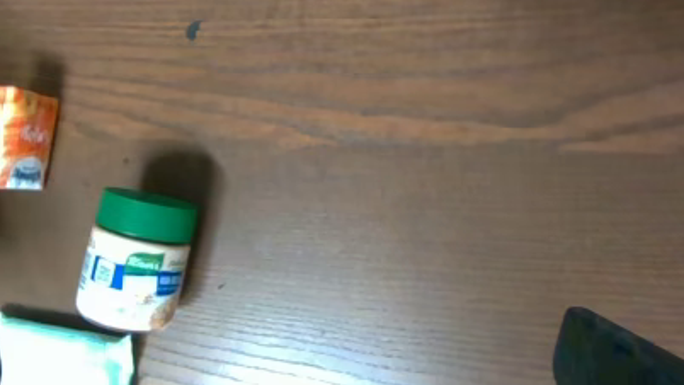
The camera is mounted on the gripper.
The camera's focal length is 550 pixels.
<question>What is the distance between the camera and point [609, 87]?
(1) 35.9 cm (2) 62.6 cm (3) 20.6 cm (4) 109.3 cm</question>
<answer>(1)</answer>
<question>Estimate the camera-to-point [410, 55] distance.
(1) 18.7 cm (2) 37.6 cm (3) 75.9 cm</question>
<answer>(2)</answer>
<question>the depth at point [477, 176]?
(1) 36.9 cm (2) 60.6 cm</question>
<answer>(1)</answer>
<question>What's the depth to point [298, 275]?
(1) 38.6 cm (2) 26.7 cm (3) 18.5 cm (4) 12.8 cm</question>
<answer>(1)</answer>
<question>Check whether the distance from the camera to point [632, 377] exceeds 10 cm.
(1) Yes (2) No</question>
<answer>(2)</answer>
